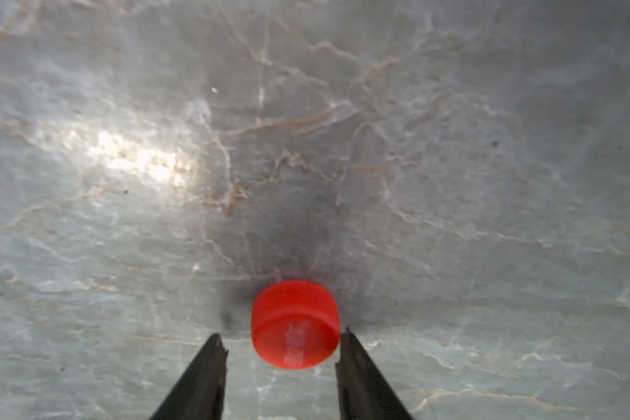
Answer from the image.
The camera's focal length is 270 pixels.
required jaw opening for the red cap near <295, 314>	3 cm
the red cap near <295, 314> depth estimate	8 cm
